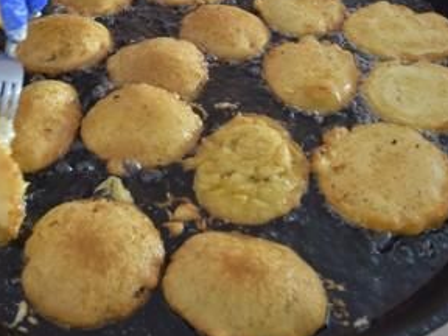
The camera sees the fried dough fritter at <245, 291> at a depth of 57.9 centimetres.
